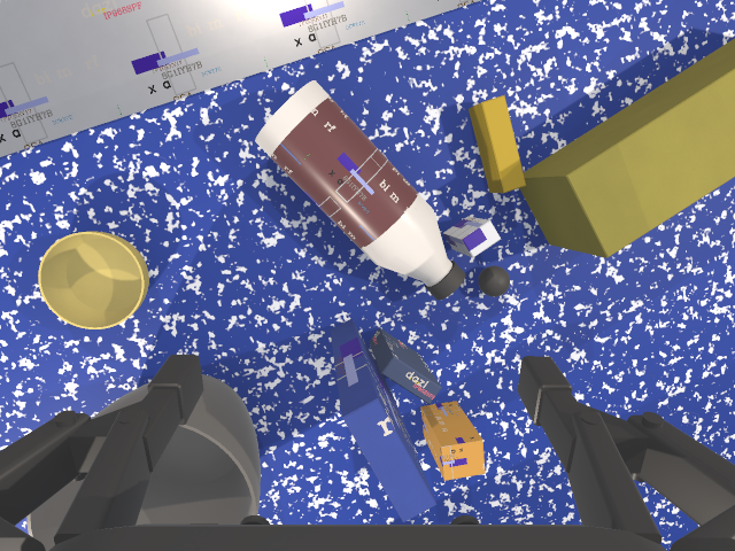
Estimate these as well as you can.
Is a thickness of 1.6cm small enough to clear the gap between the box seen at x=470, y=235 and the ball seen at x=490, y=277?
Yes

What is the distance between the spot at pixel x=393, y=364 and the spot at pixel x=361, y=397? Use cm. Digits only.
8.1

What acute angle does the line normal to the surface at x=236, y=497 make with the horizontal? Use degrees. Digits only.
11

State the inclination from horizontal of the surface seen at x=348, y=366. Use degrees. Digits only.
90

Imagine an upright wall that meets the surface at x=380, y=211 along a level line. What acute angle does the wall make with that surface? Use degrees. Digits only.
87

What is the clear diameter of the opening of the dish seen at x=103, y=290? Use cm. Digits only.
6.8

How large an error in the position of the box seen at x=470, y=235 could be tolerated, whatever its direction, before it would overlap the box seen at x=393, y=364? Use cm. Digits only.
8.9

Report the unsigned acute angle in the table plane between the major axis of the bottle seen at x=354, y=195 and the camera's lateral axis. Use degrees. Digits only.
46

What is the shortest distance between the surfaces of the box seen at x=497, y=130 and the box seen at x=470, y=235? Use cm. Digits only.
2.6

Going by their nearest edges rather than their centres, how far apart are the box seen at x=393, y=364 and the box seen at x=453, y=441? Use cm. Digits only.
3.7

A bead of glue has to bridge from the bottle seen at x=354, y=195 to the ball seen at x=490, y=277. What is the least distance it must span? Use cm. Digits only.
2.2

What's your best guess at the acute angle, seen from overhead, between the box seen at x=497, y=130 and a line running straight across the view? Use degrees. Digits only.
72

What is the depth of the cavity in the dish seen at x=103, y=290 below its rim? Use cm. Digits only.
2.5

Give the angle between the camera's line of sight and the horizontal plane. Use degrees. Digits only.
78

